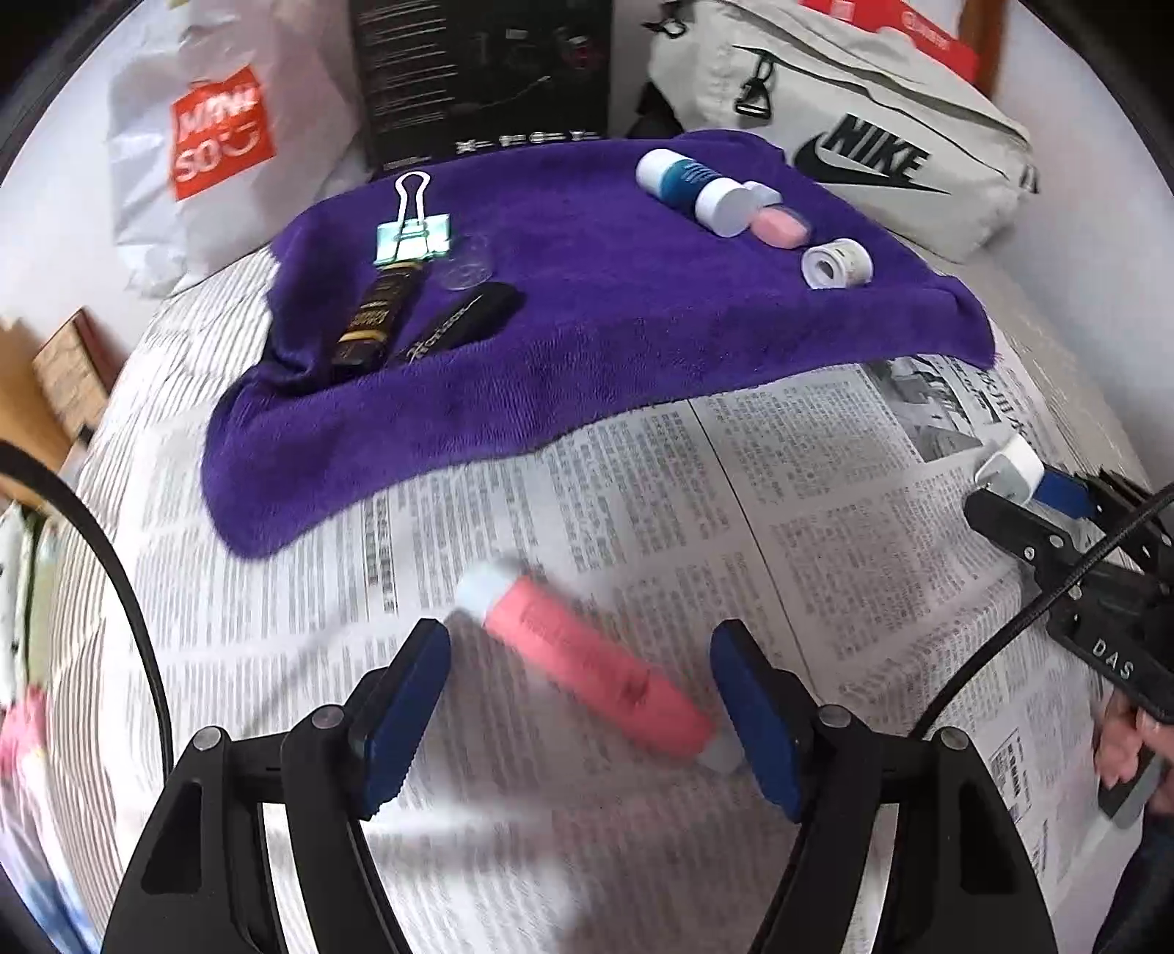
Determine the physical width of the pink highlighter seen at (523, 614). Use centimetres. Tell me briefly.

Close to 1.7 centimeters.

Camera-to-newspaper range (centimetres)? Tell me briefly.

Close to 14.1 centimeters.

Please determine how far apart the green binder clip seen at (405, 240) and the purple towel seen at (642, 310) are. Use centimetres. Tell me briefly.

Straight line: 15.5 centimeters.

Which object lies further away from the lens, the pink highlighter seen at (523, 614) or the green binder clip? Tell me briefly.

The green binder clip is further away.

